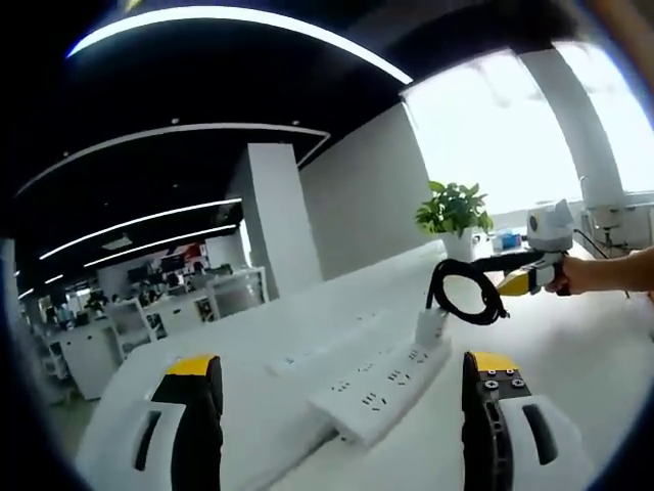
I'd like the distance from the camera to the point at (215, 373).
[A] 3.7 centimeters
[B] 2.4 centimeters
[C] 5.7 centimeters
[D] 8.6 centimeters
D

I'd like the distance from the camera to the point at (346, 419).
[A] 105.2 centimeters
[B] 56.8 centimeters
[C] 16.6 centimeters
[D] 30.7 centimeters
C

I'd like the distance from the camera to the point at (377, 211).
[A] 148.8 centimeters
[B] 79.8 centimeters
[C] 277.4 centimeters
C

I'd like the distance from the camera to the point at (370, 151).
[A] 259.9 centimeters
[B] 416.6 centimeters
A

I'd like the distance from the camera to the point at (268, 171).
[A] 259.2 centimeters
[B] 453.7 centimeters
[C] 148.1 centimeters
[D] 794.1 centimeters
A

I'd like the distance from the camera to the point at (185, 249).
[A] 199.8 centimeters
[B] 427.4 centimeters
B

